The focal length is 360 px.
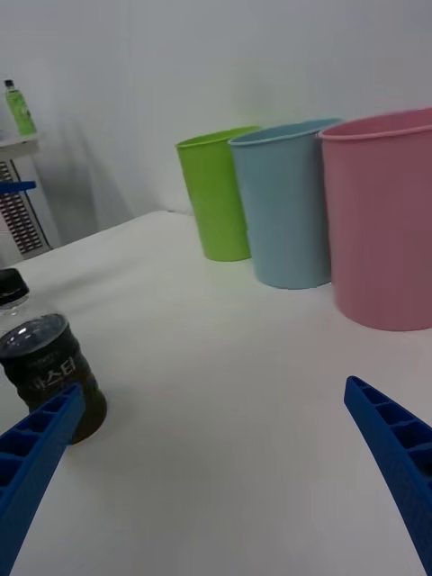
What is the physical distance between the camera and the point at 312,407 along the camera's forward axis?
340mm

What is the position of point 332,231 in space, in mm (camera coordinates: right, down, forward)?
(145, -71, 427)

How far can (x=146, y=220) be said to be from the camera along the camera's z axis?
109.0 centimetres

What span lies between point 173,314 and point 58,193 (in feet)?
6.52

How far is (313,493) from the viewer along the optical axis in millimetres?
267

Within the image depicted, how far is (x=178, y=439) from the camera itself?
338mm

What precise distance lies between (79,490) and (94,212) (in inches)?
64.97

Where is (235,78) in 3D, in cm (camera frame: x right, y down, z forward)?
(4.4, -40.8, 67.5)

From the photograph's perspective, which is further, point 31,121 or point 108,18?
point 31,121

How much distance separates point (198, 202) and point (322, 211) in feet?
0.83

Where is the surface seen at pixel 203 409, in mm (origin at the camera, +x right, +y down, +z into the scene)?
(-9, 123, 366)

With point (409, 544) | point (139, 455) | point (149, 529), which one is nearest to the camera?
point (409, 544)

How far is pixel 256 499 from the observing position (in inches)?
10.73

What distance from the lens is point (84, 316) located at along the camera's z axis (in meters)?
0.61

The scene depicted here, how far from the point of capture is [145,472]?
12.38 inches

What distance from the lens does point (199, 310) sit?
0.55m

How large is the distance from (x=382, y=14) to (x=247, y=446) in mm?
534

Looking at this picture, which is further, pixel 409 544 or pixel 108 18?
pixel 108 18

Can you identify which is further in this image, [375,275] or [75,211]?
[75,211]

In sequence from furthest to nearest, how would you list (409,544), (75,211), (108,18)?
1. (75,211)
2. (108,18)
3. (409,544)

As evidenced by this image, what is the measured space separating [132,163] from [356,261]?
0.98 metres

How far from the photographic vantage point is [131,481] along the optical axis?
309 millimetres

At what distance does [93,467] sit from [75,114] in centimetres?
146.1
